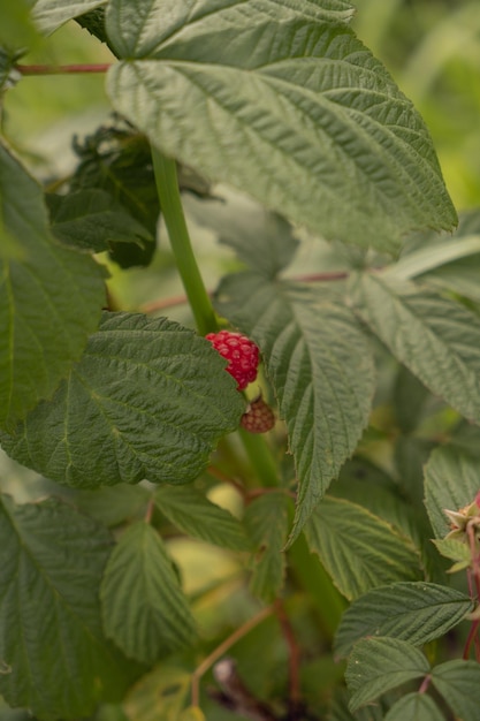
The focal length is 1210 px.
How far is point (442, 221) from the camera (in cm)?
34.9
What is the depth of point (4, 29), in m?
0.319
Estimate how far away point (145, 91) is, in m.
0.334
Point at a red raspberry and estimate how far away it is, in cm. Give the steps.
Location: (236, 355)
Opposite edges: (220, 331), (252, 380)
Size in the image = √((252 − 220)² + (380 − 331)²) = 59 px
Real size ≈ 1.9 cm
Distance = focal length × real size ÷ size in the image = 1210 × 1.9 ÷ 59 = 39.0 cm
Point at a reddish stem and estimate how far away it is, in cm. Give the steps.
Location: (62, 69)
Opposite edges: (16, 69), (109, 66)
Size in the image = √((109 − 16)² + (69 − 66)²) = 93 px
Real size ≈ 2.7 cm
Distance = focal length × real size ÷ size in the image = 1210 × 2.7 ÷ 93 = 35.1 cm
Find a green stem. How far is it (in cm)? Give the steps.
Location: (182, 242)
Opposite edges: (152, 145), (207, 332)
Size in the image = √((207 − 152)² + (332 − 145)²) = 195 px
Real size ≈ 6.2 cm
Distance = focal length × real size ÷ size in the image = 1210 × 6.2 ÷ 195 = 38.5 cm
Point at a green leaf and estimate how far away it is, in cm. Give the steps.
Location: (307, 374)
Opposite edges: (277, 282), (337, 473)
Size in the image = √((337 − 277)² + (473 − 282)²) = 200 px
Real size ≈ 6.7 cm
Distance = focal length × real size ÷ size in the image = 1210 × 6.7 ÷ 200 = 40.5 cm
